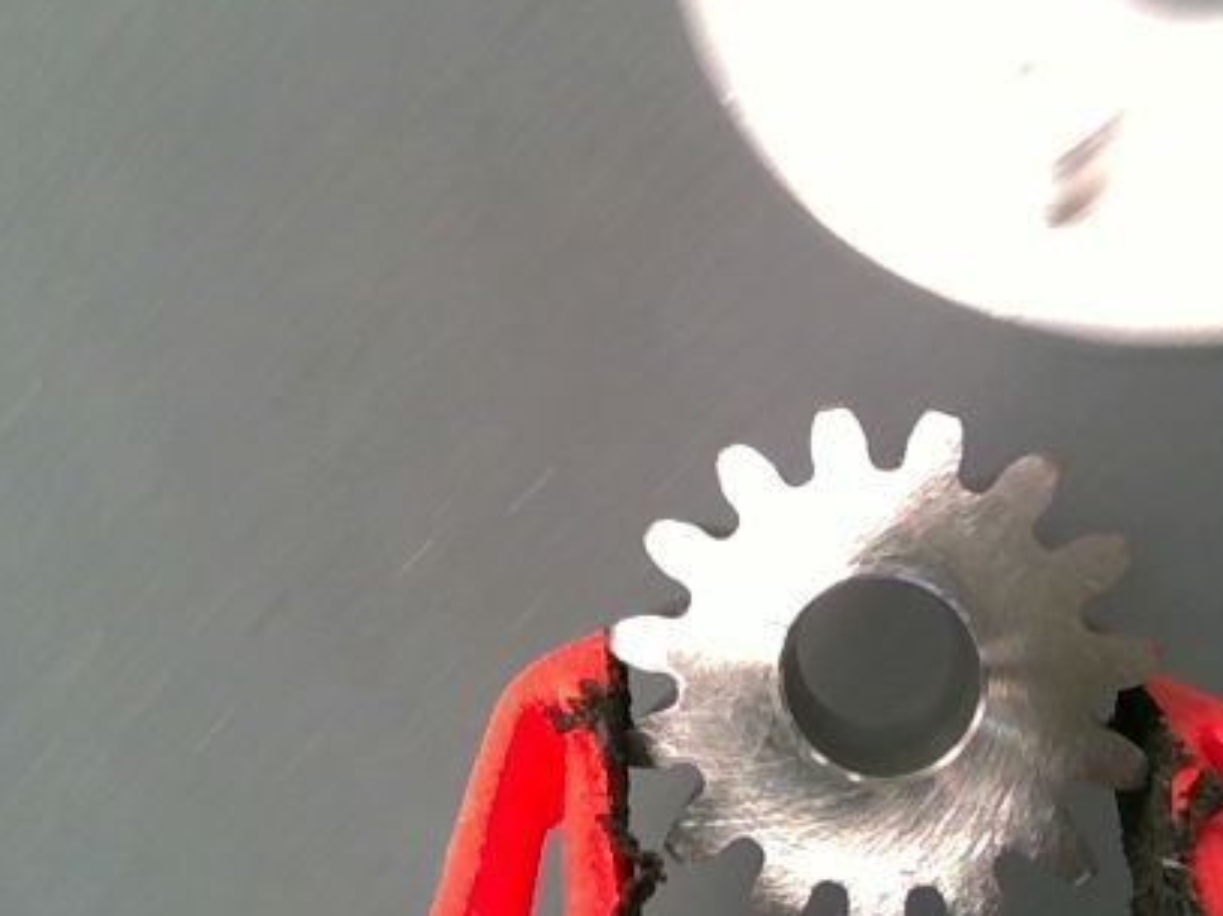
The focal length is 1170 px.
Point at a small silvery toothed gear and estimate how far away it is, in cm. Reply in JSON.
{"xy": [875, 830], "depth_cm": 8.2}
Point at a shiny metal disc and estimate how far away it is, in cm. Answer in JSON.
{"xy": [1071, 142], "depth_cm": 15.2}
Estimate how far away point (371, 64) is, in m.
0.170
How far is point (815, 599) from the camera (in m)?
0.086
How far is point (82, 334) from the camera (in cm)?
16.7
